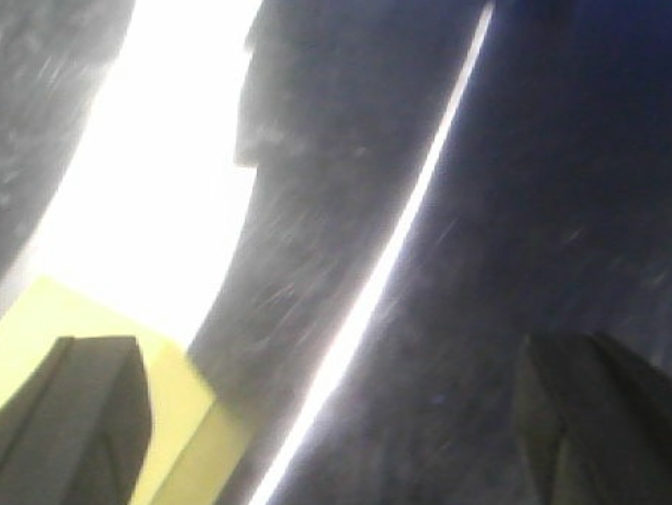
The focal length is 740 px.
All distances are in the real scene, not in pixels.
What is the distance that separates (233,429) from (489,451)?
0.093 m

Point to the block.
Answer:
(6, 369)

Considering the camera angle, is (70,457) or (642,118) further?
(642,118)

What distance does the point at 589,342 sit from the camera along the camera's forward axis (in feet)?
0.335

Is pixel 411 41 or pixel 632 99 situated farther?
pixel 411 41

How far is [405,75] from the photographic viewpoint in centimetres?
38.1

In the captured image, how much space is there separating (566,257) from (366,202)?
3.49 inches

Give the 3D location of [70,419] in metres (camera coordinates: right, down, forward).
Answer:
(-0.031, 0.019, 0.088)

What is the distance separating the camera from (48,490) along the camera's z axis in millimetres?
78

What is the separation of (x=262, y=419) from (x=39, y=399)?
0.655 feet

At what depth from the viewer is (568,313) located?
11.58 inches

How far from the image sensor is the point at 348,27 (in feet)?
1.336

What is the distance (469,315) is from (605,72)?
157 millimetres

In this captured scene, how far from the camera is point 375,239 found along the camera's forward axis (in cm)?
32.4

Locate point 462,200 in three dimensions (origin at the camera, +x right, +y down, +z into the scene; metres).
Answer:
(0.056, -0.023, 0.331)

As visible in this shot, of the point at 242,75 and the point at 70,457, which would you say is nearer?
the point at 70,457

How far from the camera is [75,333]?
0.230 metres

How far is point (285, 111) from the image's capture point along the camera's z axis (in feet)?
1.224
